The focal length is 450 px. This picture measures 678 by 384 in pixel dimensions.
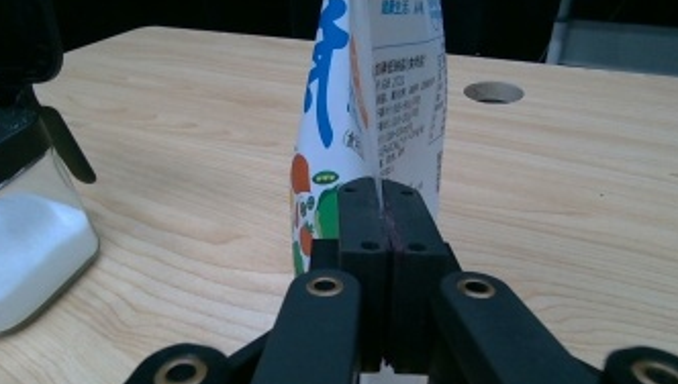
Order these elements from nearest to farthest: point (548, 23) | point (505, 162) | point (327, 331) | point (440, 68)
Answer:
1. point (327, 331)
2. point (440, 68)
3. point (505, 162)
4. point (548, 23)

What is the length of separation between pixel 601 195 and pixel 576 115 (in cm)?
10.9

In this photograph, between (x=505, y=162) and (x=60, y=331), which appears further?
(x=505, y=162)

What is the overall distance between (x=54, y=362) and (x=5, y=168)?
0.09 metres

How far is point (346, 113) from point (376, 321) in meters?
0.06

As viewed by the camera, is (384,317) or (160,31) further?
(160,31)

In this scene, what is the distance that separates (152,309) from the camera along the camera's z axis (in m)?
0.21

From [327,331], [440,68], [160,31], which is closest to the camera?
[327,331]

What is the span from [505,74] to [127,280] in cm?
36.5

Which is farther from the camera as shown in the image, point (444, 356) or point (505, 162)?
point (505, 162)

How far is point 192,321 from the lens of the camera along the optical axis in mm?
202

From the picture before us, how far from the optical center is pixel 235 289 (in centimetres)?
21.7

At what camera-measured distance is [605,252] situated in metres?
0.22

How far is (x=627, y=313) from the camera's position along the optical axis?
18.8cm

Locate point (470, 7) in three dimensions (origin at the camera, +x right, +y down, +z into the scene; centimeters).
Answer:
(41.9, -58.6, 141.8)

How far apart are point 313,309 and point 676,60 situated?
5.251 ft

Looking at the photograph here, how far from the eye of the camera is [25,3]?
202mm

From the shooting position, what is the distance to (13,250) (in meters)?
0.20

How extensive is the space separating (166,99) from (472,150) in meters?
0.29

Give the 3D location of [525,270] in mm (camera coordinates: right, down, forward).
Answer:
(90, 38, 213)

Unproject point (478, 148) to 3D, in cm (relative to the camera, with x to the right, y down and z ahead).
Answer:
(9.8, -3.1, 31.2)

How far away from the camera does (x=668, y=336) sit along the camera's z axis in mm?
178

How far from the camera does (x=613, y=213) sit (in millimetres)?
243
